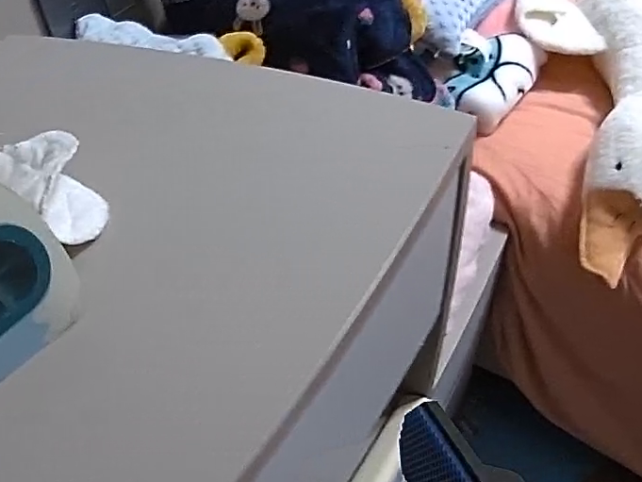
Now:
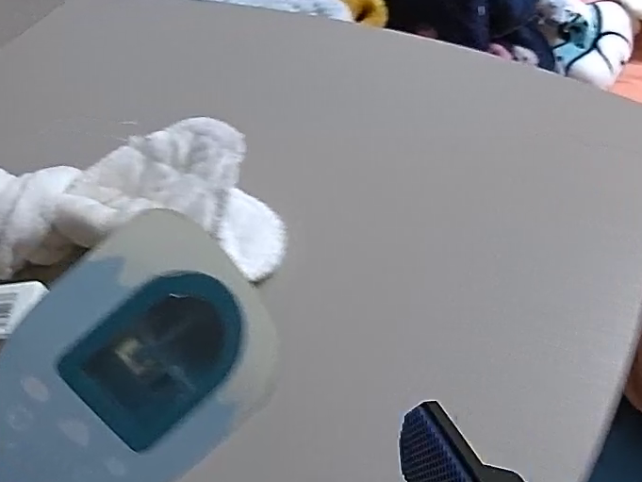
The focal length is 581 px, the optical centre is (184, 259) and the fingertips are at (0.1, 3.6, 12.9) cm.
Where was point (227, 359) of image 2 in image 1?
[39, 291]
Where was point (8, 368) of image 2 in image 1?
out of view
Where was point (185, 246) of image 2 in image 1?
[8, 208]
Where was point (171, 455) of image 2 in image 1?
out of view
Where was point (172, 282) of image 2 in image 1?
out of view
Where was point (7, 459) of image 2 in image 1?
out of view
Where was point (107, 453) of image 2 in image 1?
out of view
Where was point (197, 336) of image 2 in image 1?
[18, 273]
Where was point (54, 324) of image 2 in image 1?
out of view
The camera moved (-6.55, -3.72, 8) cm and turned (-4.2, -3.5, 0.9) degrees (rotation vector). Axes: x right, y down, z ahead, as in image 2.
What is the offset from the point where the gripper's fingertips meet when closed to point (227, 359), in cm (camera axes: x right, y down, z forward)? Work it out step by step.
Same point in image 1: (39, 291)
Lens distortion: small
Corrected for the turn = (39, 291) rotated by (4.2, 3.5, -0.9) degrees = (77, 250)
Parallax in x = 77 - 227 = -150 px
Pixels from centre = 77 - 184 = -107 px
Depth = (focal length * move right - pixels from centre * move ahead) / parallax = (581 * (-6.55) - (-107) * 8) / (-150) = (-3805.55 - (-856)) / (-150) = -2949.55 / (-150) = 19.7 cm
Right of the camera = (x - centre x) * depth / focal length = (227 - 184) * 19.7 / 581 = 1.5 cm
Down from the camera = (y - centre y) * depth / focal length = (359 - 259) * 19.7 / 581 = 3.4 cm
Offset = (right, down, depth) - fingertips = (1.5, 3.4, 19.7) - (0.1, 3.6, 12.9) = (1.4, -0.2, 6.8) cm
Between the fingers? no
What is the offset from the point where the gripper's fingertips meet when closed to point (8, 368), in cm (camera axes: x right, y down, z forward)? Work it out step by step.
Same point in image 1: out of view, so can't triangulate
Depth by eye: about 16.0 cm
Right of the camera: about -5.1 cm
Down from the camera: about 3.1 cm
Offset = (right, down, depth) - fingertips = (-5.1, 3.1, 16.0) - (0.1, 3.6, 12.9) = (-5.2, -0.5, 3.1) cm
Between the fingers? no
